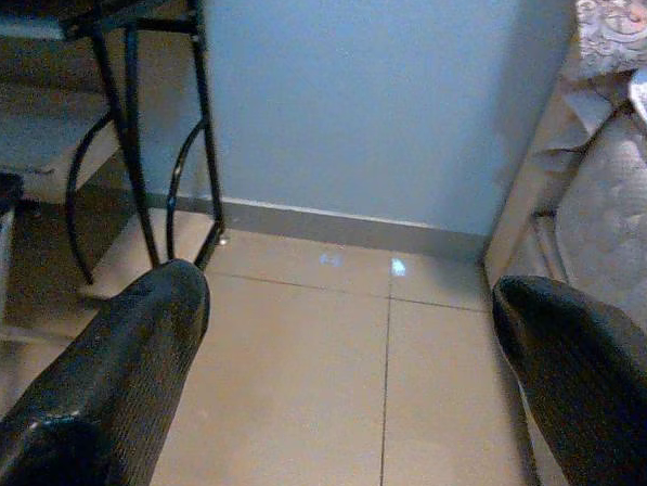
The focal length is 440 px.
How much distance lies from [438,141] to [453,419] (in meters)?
0.57

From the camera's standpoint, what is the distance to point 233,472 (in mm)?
737

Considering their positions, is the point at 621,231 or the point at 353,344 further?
the point at 353,344

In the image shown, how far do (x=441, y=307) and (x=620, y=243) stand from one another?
491 mm

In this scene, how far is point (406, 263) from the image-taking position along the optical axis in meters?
1.15

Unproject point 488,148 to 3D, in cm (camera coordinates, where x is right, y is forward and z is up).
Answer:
(35.5, 95.6, 20.4)

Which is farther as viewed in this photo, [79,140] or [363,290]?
[363,290]

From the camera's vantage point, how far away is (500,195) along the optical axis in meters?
1.02

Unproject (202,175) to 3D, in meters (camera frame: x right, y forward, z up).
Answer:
(-0.307, 1.113, 0.170)

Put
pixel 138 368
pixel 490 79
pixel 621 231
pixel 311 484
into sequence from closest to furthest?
pixel 138 368, pixel 621 231, pixel 311 484, pixel 490 79

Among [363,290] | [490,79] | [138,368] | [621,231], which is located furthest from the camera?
[363,290]

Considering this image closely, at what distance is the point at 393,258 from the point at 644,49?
0.67 m

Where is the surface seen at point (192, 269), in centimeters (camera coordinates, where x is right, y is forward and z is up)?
(-2.9, 9.8, -0.6)

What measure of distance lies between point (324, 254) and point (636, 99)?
723 millimetres

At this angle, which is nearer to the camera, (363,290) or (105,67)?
(105,67)

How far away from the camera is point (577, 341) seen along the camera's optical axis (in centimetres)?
7.2

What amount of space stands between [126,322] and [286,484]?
0.77 m

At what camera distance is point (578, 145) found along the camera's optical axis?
2.382 ft

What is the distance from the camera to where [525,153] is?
0.95 m

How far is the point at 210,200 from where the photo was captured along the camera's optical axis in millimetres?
1155

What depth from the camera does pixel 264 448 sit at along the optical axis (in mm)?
769

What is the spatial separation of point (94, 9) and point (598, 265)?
0.75 meters

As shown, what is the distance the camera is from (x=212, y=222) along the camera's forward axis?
1149mm
